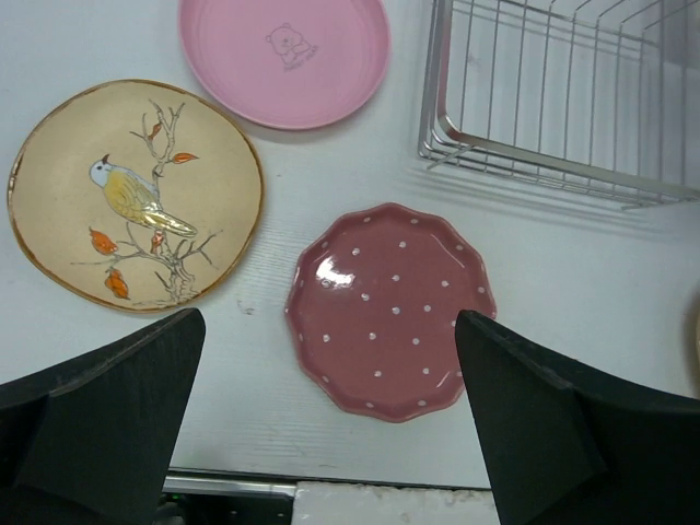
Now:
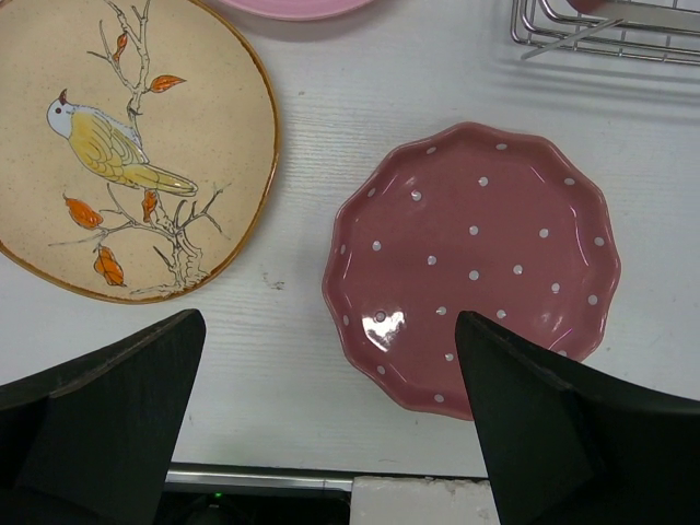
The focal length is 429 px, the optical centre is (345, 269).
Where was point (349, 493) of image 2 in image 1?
[292, 498]
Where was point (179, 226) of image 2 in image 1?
[178, 258]
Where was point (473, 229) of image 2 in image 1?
[395, 277]
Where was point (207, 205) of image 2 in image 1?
[202, 244]
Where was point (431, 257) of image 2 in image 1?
[365, 295]
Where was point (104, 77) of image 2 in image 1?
[139, 149]
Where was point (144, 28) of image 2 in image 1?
[175, 122]
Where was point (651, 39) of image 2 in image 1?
[502, 163]
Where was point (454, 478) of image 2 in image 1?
[380, 484]
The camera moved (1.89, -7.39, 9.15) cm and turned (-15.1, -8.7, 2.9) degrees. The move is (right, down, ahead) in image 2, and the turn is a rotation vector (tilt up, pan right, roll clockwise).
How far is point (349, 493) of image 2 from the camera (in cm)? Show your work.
In image 1: (292, 498)
Lens distortion: small
Without the rotation = (292, 498) rotated by (15.1, 8.7, -2.9) degrees = (367, 368)
Shift in y = 368 - 493 = -125 px
Pixels from centre = 368 - 269 = 99 px
Depth = (focal length * move down - pixels from centre * move ahead) / shift = (429 * (-7.39) - 99 * 9.15) / (-125) = (-3170.31 - 905.85) / (-125) = -4076.16 / (-125) = 32.6 cm
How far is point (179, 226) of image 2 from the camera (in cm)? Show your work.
In image 1: (178, 258)
Lens distortion: small
Without the rotation = (178, 258) rotated by (15.1, 8.7, -2.9) degrees = (241, 151)
Shift in y = 151 - 226 = -75 px
Pixels from centre = 151 - 269 = -118 px
Depth = (focal length * move down - pixels from centre * move ahead) / shift = (429 * (-7.39) - (-118) * 9.15) / (-75) = (-3170.31 - (-1079.7)) / (-75) = -2090.61 / (-75) = 27.9 cm
